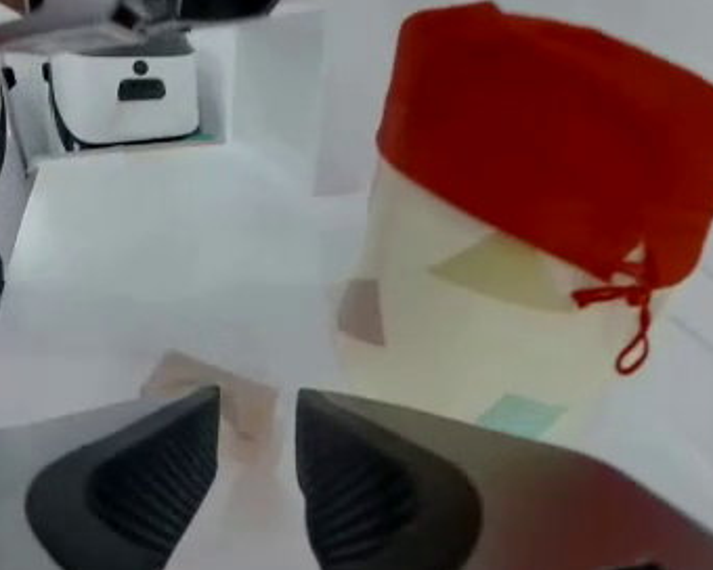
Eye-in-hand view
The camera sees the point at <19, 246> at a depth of 198 millimeters.
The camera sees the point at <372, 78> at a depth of 361 millimeters.
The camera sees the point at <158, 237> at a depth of 272 millimeters.
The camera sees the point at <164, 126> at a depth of 882 millimeters.
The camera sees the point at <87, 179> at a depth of 311 millimeters.
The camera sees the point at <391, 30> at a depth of 337 millimeters.
